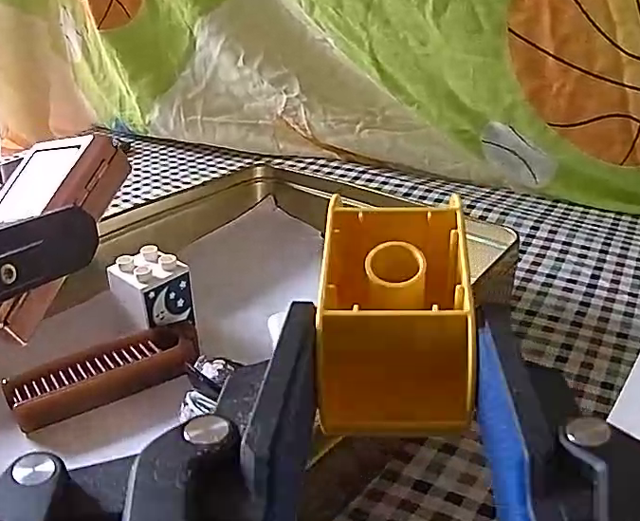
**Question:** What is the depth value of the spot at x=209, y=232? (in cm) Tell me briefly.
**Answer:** The camera is 38.7 centimetres from the spot at x=209, y=232.

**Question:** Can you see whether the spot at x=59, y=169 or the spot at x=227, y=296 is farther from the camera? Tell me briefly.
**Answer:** Probably the spot at x=227, y=296.

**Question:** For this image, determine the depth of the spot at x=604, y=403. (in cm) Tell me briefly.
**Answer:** Somewhere near 24.8 centimetres.

